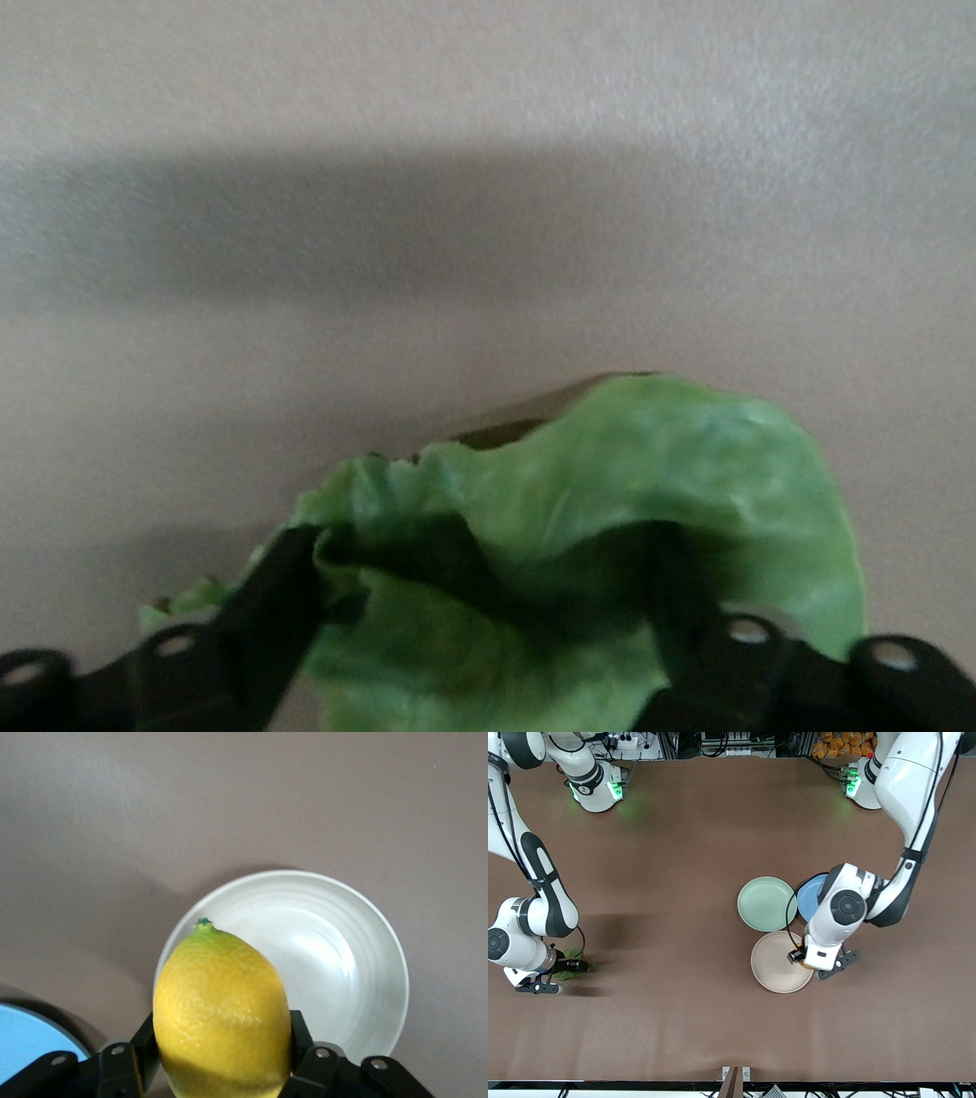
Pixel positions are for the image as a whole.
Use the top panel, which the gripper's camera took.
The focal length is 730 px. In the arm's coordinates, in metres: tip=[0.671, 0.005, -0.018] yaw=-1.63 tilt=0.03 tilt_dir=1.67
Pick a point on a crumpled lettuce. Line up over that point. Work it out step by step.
Crumpled lettuce: at (585, 543)
Spot straight below the gripper: (483, 547)
Gap right in the picture ≈ 0.022 m
Gap up in the picture ≈ 0.019 m
Picture right, in the arm's axes = (cos(yaw), sin(yaw)) = (cos(-1.63), sin(-1.63)) = (-0.059, -0.998)
Picture up, in the arm's axes = (-sin(yaw), cos(yaw)) = (0.998, -0.059)
Move = gap right · picture right + gap up · picture up = 0.022 · (-0.059, -0.998) + 0.019 · (0.998, -0.059) = (0.018, -0.023) m
Target = tip + move = (0.671, 0.005) + (0.018, -0.023) = (0.689, -0.018) m
Distance to move = √(0.018² + (-0.023)²) = 0.029 m
Lined up before moving (within 0.02 m)? 0.029 ≥ 0.02, so no
